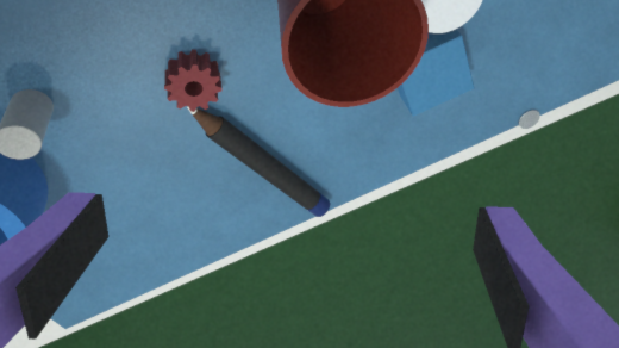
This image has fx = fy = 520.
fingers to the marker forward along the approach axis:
192 mm
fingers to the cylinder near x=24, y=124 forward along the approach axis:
127 mm
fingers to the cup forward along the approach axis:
177 mm
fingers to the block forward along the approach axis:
199 mm
